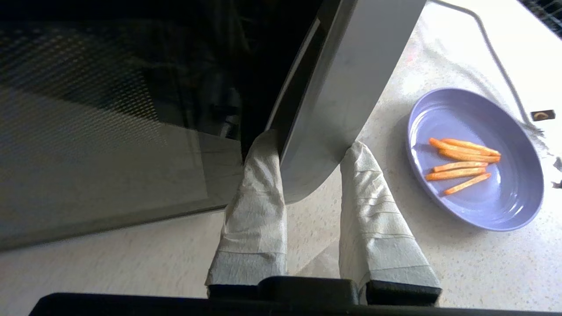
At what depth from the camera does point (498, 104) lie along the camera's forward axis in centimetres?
42.6

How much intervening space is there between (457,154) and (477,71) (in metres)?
0.174

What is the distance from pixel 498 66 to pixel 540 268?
0.307m

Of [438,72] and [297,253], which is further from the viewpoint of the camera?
[438,72]

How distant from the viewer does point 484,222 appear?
337mm

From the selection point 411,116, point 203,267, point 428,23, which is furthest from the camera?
point 428,23

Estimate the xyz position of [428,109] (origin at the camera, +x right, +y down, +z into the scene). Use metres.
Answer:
(0.198, -0.067, 0.382)

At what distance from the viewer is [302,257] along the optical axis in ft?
0.946

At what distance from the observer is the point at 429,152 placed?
36.4 cm

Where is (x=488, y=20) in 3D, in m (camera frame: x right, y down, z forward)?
(0.362, -0.243, 0.492)

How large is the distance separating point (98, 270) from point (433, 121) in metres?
0.413

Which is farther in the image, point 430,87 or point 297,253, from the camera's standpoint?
point 430,87

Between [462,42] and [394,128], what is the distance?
22.7 cm

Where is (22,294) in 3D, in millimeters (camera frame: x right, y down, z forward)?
(-205, 107, 223)

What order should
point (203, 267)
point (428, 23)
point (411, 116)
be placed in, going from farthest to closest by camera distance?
point (428, 23), point (411, 116), point (203, 267)

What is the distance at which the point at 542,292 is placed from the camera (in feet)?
1.093

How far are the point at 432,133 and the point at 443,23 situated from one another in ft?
0.737

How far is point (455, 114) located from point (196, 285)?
390 mm

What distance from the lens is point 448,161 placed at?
36.4 centimetres

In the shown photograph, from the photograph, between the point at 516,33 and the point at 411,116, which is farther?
the point at 516,33

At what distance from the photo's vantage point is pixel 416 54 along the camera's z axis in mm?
428

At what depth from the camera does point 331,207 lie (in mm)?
316

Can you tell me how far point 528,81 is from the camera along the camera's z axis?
458mm
